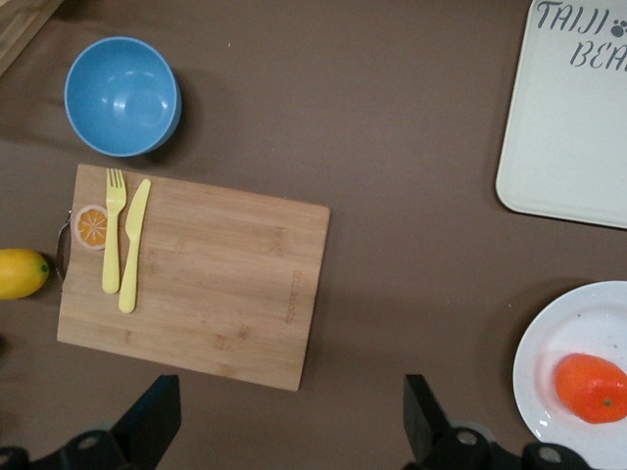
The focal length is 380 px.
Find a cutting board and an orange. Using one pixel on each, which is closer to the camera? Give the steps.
Cutting board: pixel (231, 258), depth ≈ 47.6 cm
Orange: pixel (591, 384), depth ≈ 41.2 cm
Compare the depths: 41.2 < 47.6
Answer: orange
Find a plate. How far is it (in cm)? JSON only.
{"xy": [584, 320], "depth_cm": 45.7}
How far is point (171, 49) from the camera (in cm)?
47.9
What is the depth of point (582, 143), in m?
0.45
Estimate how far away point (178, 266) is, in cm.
48.2
